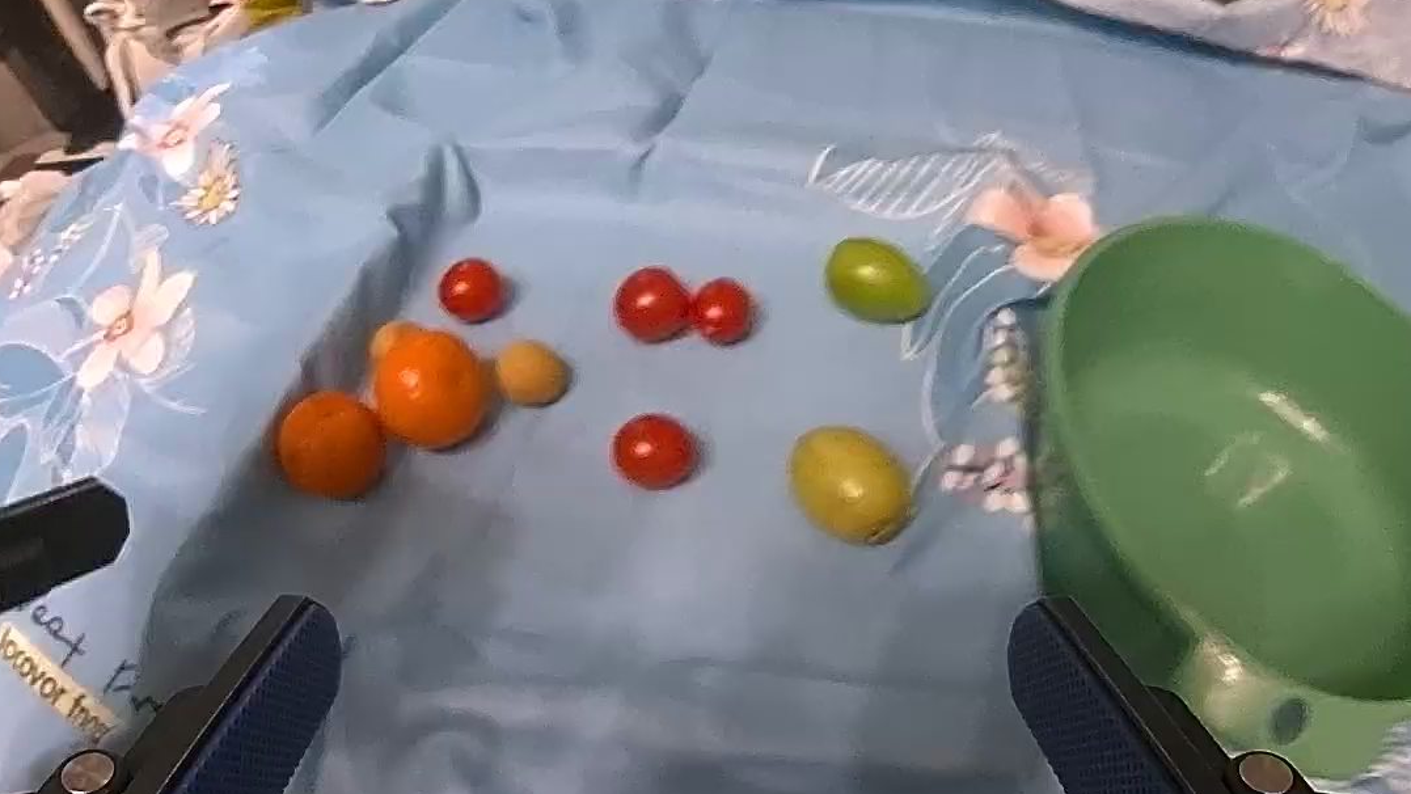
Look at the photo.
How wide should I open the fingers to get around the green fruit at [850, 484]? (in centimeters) 4.6
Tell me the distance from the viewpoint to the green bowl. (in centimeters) 26.4
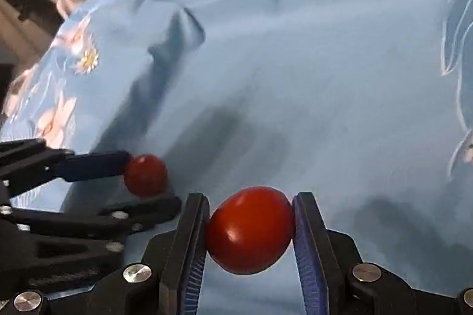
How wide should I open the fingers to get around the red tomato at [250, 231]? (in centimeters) 2.9
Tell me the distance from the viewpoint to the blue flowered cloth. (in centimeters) 29.1
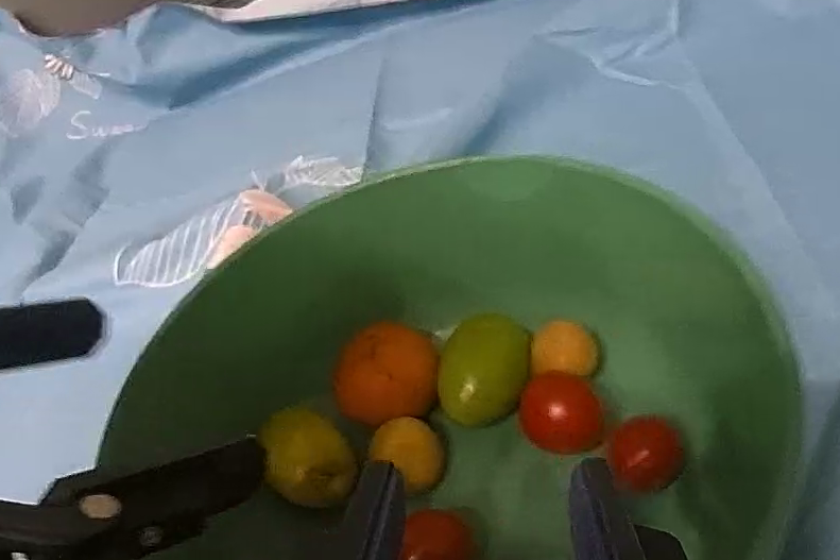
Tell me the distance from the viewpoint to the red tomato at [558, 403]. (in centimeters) 22.0
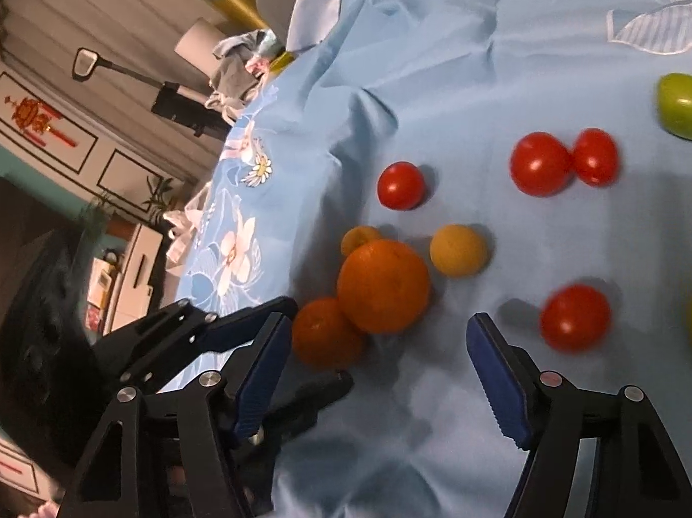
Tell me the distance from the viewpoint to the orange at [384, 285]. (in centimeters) 13.6
